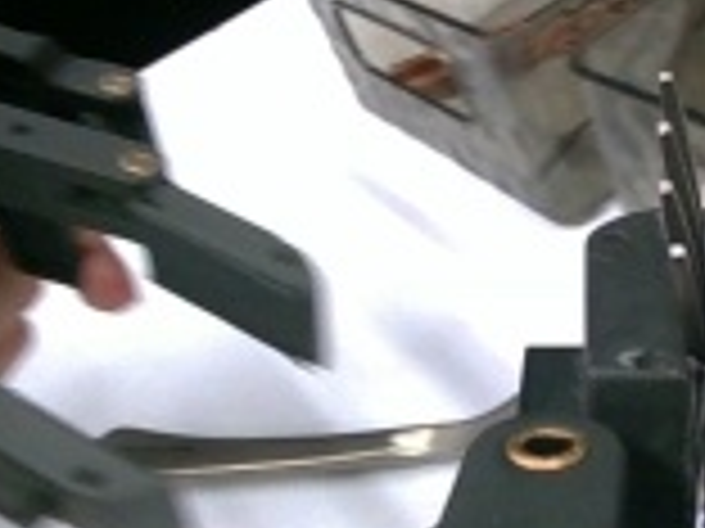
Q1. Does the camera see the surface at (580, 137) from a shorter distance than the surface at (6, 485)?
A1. no

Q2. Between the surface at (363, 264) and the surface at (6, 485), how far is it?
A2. Straight line: 19.4 cm.

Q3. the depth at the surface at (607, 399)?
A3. About 7.2 cm from the camera.

